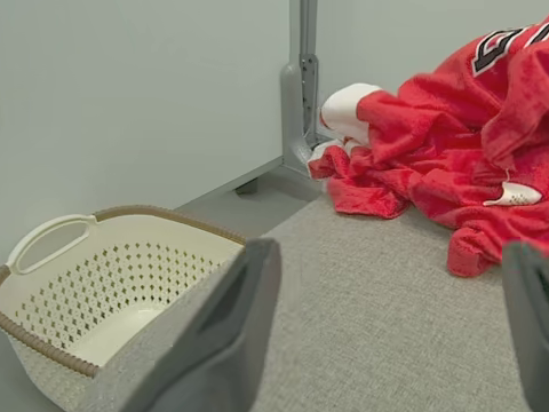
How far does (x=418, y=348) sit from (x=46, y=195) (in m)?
0.57

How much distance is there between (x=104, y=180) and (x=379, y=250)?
1.712ft

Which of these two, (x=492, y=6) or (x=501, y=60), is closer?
(x=501, y=60)

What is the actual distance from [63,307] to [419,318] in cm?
57.7

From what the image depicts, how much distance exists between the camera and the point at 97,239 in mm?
747

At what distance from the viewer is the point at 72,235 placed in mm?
744

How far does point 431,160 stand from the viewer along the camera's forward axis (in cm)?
35.8

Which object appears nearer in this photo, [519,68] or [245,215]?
[519,68]

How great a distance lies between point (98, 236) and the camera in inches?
29.47

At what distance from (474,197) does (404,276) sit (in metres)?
0.06

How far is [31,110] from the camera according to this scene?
26.25 inches

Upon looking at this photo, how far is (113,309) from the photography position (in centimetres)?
79.2

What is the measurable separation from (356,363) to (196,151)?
0.65 metres

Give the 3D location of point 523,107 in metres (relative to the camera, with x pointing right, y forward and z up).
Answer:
(0.128, 0.275, 0.052)

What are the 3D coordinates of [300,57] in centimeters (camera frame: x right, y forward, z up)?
(4.8, 99.4, 25.9)

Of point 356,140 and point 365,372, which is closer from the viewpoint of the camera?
point 365,372

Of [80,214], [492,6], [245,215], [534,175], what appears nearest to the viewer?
[534,175]

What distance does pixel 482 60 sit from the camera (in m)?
0.35

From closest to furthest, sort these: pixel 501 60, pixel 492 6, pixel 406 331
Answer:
pixel 406 331 → pixel 501 60 → pixel 492 6

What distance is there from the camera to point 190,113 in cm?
84.3

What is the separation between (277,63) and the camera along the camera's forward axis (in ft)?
3.11

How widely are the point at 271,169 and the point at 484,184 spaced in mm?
795

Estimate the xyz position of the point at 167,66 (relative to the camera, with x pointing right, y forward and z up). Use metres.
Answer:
(-0.137, 0.785, 0.184)
